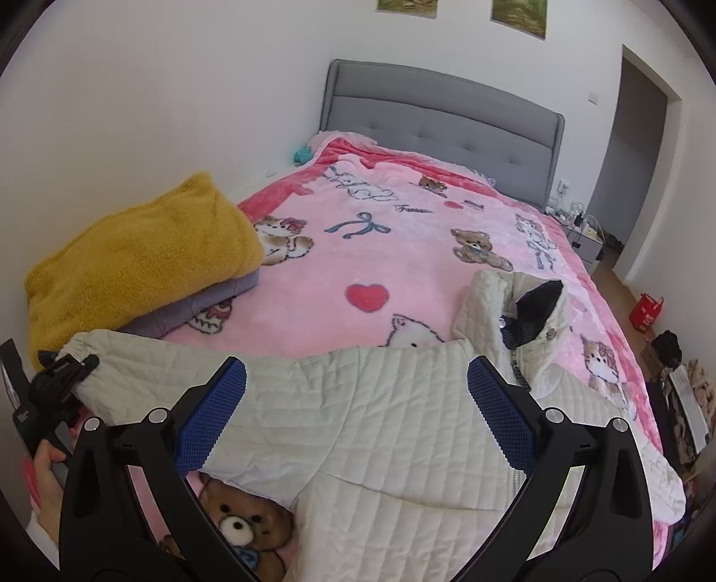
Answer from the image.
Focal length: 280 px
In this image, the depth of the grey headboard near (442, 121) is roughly 1.359 meters.
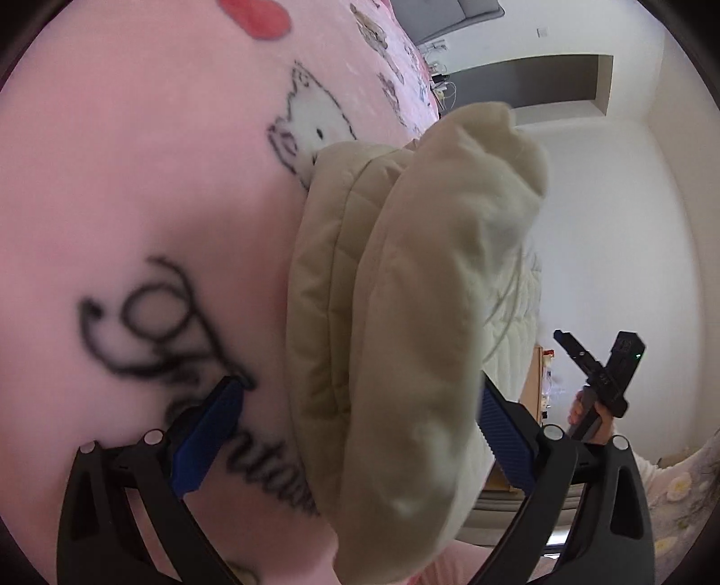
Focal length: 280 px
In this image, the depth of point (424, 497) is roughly 0.080 meters.
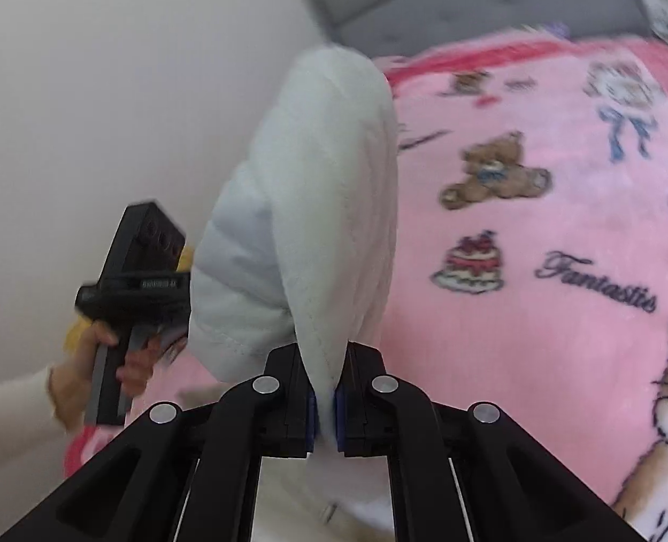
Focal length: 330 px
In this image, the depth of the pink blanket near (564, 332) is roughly 0.265 meters.
